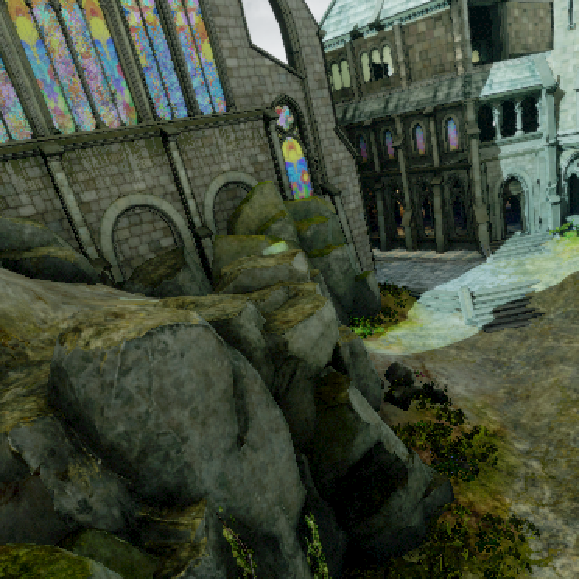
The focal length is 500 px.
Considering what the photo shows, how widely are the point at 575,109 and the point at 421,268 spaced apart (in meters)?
12.8

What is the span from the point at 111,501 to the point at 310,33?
2737 cm

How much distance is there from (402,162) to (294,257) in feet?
72.3

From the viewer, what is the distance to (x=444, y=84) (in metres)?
31.3

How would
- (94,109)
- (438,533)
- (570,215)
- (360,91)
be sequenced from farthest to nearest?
(360,91)
(570,215)
(94,109)
(438,533)

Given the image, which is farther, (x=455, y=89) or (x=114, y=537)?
(x=455, y=89)

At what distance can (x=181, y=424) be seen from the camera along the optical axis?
26.3ft

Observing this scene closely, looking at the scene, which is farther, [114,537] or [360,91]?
[360,91]

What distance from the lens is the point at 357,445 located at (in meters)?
11.0

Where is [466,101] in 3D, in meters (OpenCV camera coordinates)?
(10.55, -10.89, 29.39)

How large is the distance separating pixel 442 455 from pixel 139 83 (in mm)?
19531

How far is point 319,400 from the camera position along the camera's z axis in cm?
1173

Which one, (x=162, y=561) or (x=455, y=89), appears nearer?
(x=162, y=561)

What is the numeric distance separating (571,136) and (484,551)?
2612cm

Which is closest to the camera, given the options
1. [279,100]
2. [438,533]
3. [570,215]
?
[438,533]

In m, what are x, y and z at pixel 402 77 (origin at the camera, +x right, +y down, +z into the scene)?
(7.68, -13.76, 33.73)

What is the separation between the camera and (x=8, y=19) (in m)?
20.7

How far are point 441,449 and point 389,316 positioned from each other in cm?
1206

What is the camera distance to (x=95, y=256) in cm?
2205

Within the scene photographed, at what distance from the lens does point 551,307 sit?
22800mm

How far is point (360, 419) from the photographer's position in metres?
11.1

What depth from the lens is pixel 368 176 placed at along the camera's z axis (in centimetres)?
3698

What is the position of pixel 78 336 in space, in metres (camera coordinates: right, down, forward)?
(-3.11, 0.78, 8.13)
